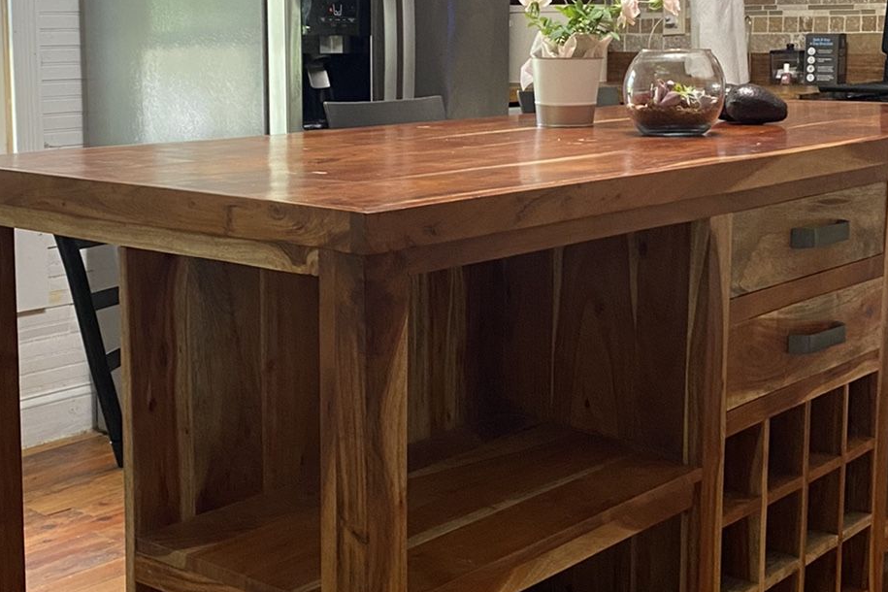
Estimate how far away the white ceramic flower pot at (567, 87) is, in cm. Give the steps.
Edges: (529, 64), (605, 64)
Real size ~ 12.2 cm
Size in the image = 605 - 529 = 76 px
Focal length ~ 1380 px
Distance = focal length * real size / size in the image = 1380 * 12.2 / 76 = 221.5 cm
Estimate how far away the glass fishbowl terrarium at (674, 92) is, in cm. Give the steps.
Edges: (622, 93), (725, 93)
Real size ~ 15.5 cm
Size in the image = 725 - 622 = 103 px
Distance = focal length * real size / size in the image = 1380 * 15.5 / 103 = 207.7 cm
